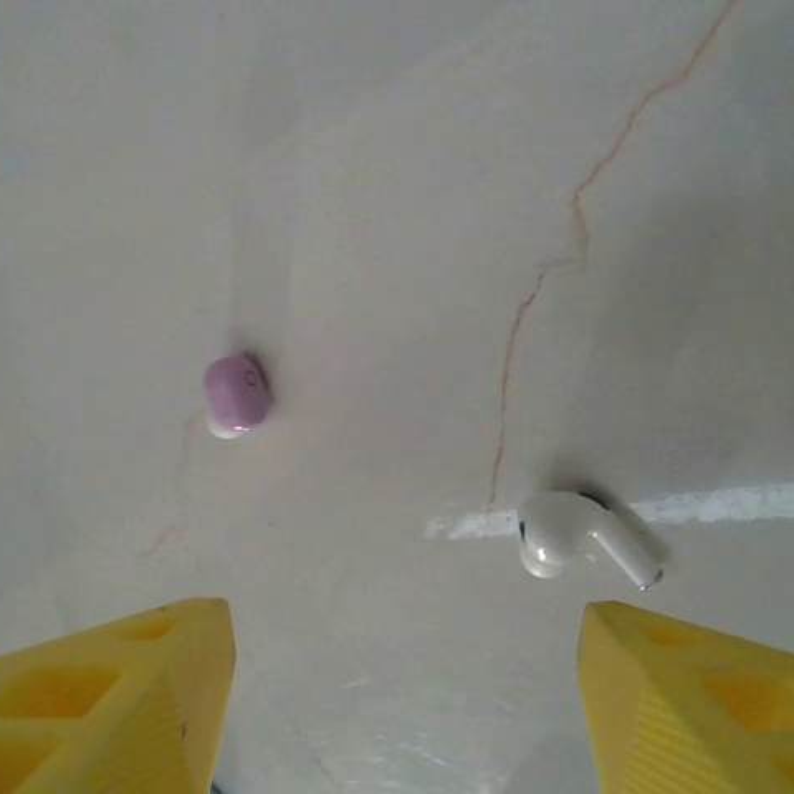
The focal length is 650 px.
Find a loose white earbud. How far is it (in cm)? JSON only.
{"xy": [583, 538], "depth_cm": 14.5}
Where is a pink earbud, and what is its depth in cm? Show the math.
Location: (237, 394)
Edge pixels: (223, 356), (248, 429)
Span in the image = √((248 − 223)² + (429 − 356)²) = 77 px
True span ≈ 2.1 cm
Depth = focal length × true span ÷ span in the image = 650 × 2.1 ÷ 77 = 17.7 cm
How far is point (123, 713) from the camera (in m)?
0.061
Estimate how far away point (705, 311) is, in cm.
12.0
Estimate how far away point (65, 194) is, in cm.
19.6
